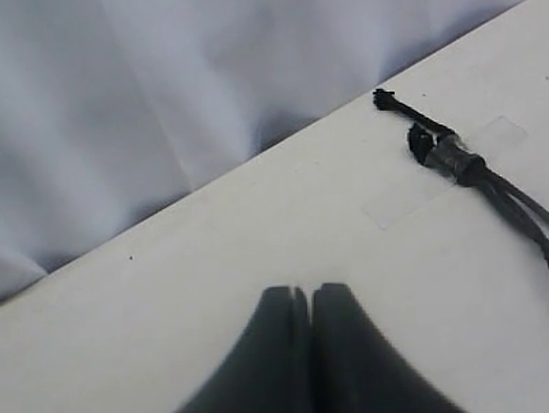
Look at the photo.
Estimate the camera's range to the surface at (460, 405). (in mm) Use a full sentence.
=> The surface at (460, 405) sits 400 millimeters from the camera.
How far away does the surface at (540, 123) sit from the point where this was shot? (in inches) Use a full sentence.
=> The surface at (540, 123) has a depth from the camera of 20.4 inches.
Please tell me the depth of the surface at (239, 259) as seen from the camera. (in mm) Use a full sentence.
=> From the lens, the surface at (239, 259) is about 510 millimeters away.
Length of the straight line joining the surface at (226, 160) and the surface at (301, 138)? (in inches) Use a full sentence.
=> Measured point to point, the surface at (226, 160) and the surface at (301, 138) are 2.7 inches apart.
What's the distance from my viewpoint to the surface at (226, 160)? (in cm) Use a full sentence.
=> Relative to the camera, the surface at (226, 160) sits at a depth of 56.5 centimeters.
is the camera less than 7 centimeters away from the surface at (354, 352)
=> Nope
